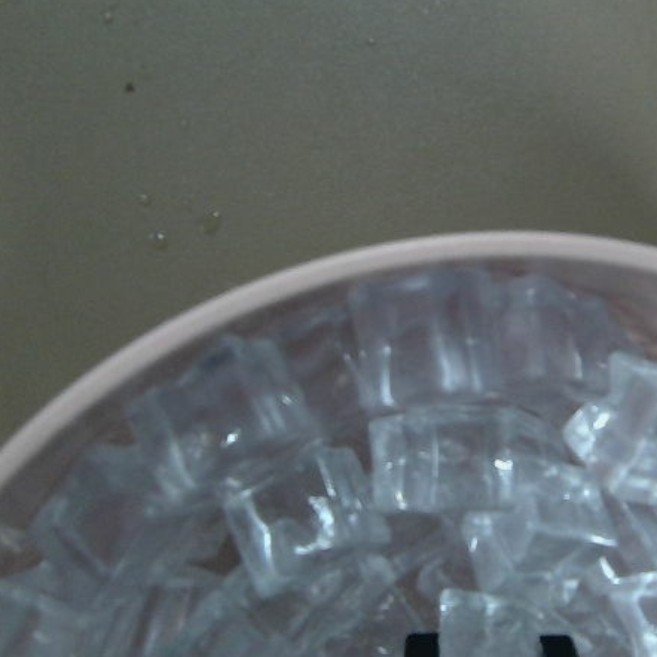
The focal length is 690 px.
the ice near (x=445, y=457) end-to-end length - 3.9 cm
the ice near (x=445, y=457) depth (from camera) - 14.0 cm
